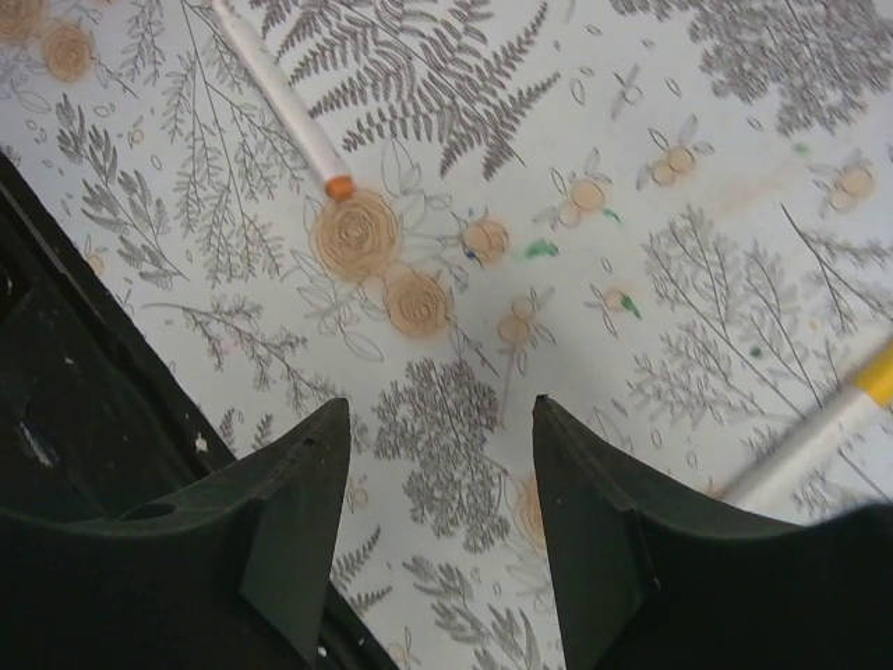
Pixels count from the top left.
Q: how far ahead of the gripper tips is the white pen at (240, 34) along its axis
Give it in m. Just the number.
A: 0.180
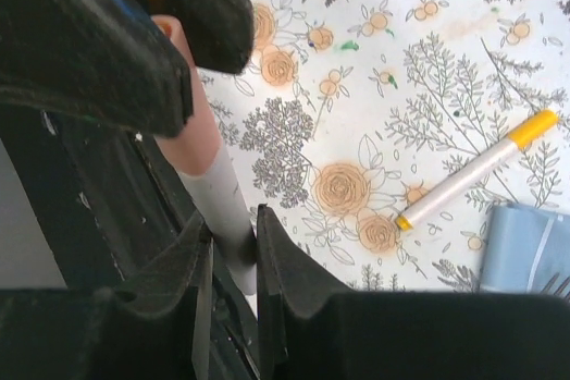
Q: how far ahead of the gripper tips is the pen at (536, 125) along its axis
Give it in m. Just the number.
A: 0.116
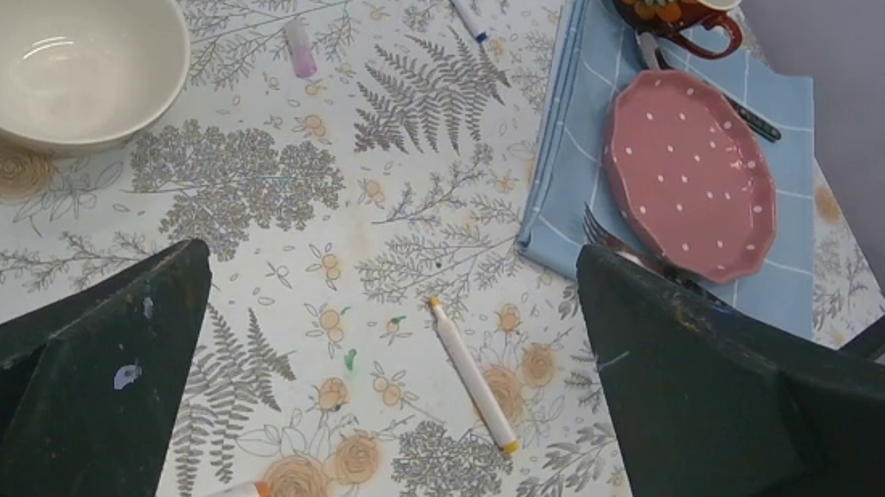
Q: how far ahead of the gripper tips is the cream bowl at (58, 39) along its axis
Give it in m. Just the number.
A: 0.203
